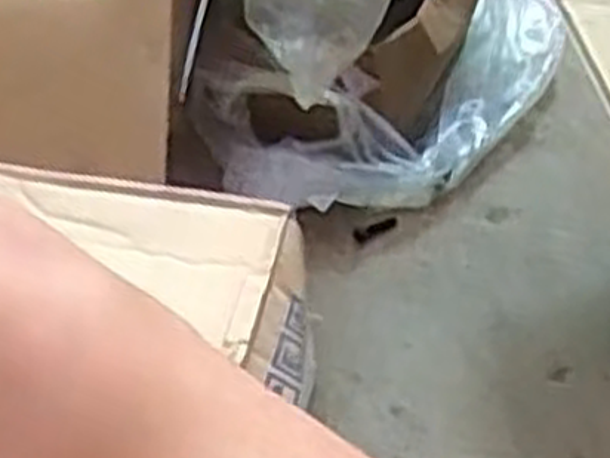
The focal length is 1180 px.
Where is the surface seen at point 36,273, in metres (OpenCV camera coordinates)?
(-0.098, 0.016, 0.432)

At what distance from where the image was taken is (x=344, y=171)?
0.769 metres

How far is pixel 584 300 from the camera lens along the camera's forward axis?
0.728 metres

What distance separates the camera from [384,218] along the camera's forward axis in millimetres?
778

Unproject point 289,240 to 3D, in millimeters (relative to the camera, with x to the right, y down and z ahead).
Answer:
(-8, 6, 595)

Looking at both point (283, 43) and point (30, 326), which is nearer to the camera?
point (30, 326)

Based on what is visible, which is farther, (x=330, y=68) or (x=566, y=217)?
(x=566, y=217)

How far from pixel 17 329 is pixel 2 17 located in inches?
14.75

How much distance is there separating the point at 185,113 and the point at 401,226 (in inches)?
6.54

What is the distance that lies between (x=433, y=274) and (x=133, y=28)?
0.245m

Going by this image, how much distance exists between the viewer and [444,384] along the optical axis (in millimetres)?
698

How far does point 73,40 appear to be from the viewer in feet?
2.428

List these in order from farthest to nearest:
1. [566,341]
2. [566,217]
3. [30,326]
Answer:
[566,217] → [566,341] → [30,326]

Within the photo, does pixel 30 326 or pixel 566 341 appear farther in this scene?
pixel 566 341

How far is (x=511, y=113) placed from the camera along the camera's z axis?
2.732 feet

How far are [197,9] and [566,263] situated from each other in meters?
0.289

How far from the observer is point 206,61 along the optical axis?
77.5cm

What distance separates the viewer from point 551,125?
0.849 m

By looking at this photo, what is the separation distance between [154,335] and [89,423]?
0.150 feet

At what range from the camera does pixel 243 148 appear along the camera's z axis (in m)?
0.794

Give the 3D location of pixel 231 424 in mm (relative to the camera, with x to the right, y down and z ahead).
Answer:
(-27, 72, 437)

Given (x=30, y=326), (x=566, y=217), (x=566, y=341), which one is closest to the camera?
(x=30, y=326)

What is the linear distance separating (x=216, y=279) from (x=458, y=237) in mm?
244
